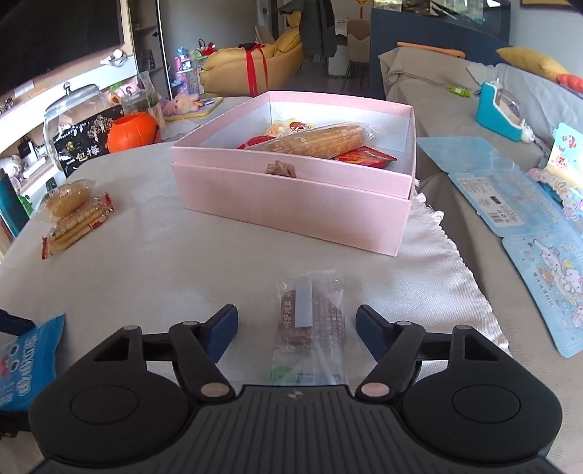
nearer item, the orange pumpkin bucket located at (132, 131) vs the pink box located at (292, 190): pink box
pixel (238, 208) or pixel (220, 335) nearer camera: pixel (220, 335)
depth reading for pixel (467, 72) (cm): 107.7
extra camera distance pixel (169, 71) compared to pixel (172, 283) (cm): 218.6
